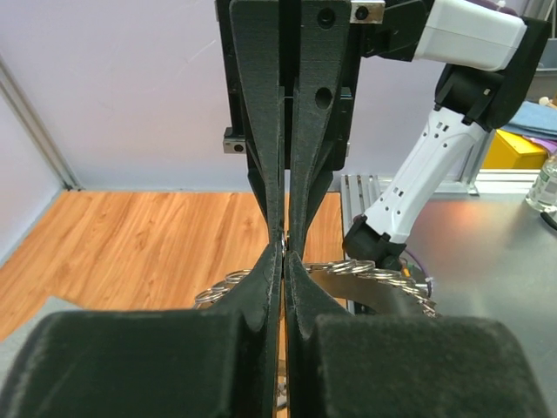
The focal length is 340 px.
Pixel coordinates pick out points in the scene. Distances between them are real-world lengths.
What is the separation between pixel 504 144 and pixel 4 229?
4.635 feet

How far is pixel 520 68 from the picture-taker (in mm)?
382

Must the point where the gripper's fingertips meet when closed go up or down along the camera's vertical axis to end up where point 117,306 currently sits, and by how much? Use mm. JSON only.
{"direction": "down", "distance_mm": 153}

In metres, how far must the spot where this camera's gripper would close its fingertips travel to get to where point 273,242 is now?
0.006

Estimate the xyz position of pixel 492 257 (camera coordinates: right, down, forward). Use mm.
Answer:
(401, 87, 649)

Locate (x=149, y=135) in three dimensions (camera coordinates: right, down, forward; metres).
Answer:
(-0.319, -0.182, 0.802)

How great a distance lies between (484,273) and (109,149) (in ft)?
2.873

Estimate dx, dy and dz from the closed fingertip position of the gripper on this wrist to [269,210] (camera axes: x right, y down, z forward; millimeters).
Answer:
(-6, -19, 10)

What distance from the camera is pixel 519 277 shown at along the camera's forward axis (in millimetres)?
613

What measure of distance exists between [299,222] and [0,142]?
0.855 m

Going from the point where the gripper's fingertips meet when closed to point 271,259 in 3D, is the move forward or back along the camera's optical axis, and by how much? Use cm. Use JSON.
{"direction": "back", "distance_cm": 2.6}

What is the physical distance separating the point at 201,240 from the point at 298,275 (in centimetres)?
64.1

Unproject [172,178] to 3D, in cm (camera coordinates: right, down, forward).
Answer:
(-29.1, -8.9, 88.7)

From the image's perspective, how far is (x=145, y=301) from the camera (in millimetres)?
621

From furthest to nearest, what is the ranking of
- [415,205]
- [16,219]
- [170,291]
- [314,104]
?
[16,219]
[170,291]
[415,205]
[314,104]

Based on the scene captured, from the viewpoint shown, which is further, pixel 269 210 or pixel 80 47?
pixel 80 47

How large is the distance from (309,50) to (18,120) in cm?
88.1

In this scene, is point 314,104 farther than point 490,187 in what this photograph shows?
No

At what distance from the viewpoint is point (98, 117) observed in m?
0.777

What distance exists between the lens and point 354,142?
0.783 m

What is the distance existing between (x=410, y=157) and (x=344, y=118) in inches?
13.22

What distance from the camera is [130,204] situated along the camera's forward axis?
816 mm

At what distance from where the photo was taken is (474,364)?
1.24 inches

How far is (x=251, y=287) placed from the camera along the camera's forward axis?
0.314 feet

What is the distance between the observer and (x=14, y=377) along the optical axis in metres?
0.031

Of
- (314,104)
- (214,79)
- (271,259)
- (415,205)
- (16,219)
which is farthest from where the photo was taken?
(16,219)

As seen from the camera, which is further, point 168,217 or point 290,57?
point 168,217
